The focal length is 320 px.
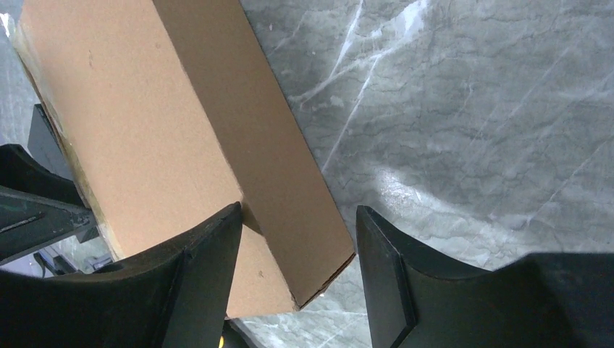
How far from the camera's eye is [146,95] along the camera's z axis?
0.575 feet

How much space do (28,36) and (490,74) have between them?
326 millimetres

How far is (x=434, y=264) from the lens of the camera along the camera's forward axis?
7.7 centimetres

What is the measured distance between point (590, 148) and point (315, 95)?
12.9 centimetres

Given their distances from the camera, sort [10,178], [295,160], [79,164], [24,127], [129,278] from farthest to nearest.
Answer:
[24,127]
[10,178]
[79,164]
[295,160]
[129,278]

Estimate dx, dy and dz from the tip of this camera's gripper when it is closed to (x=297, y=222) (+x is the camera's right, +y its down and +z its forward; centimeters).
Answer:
(-0.2, 0.8, 1.8)

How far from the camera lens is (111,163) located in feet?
0.727

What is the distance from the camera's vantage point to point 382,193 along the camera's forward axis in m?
0.176

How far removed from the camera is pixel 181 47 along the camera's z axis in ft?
0.501

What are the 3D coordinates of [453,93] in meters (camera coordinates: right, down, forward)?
(0.064, -0.036, 0.143)

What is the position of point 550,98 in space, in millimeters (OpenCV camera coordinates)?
(95, -30, 124)

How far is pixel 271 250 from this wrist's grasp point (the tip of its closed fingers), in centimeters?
2.3

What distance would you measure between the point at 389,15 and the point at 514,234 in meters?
0.118

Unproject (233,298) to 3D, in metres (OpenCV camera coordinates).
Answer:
(-0.046, 0.072, 0.180)

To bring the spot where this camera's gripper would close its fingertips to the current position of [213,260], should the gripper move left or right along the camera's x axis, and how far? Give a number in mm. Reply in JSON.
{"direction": "left", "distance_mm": 28}

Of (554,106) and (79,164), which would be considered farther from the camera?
(79,164)

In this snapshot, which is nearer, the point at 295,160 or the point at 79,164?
the point at 295,160

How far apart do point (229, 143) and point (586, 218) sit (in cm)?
15.9

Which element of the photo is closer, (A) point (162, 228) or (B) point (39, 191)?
(A) point (162, 228)

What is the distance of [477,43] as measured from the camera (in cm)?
13.3

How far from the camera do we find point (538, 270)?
0.112 feet

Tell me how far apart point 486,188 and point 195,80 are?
0.487 feet

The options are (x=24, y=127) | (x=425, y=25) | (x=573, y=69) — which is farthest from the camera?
(x=24, y=127)

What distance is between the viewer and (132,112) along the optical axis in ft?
0.616

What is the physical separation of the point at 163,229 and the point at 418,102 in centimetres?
17.2

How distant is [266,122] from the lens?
0.176 m

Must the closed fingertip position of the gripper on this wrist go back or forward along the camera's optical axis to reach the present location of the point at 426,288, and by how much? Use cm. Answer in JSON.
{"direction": "back", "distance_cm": 9.1}
